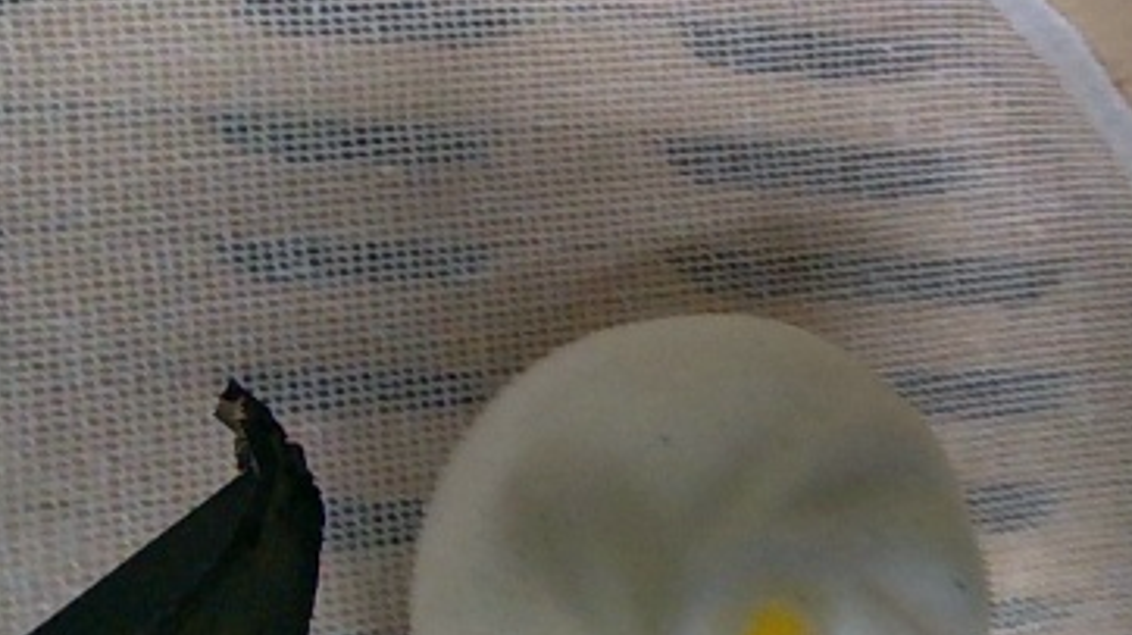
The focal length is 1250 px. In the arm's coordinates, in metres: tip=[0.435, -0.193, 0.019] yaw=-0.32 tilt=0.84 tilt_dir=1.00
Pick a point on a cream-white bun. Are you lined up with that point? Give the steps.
Cream-white bun: pixel (692, 620)
Where the gripper would land if lowered vertically: (811, 496)
Error right in the image ≈ -0.010 m
Error up in the image ≈ -0.010 m
Image right, in the arm's axes = (cos(yaw), sin(yaw)) = (cos(-0.32), sin(-0.32)) = (0.949, -0.315)
Image up, in the arm's axes = (-sin(yaw), cos(yaw)) = (0.315, 0.949)
Move = error right × image right + error up × image up = -0.010 × (0.949, -0.315) + (-0.010) × (0.315, 0.949) = (-0.013, -0.006) m
New position = tip + move = (0.435, -0.193) + (-0.013, -0.006) = (0.422, -0.199) m
Distance to move = √((-0.013)² + (-0.006)²) = 0.014 m
Lined up (within 0.02 m)? 0.014 < 0.02, so yes
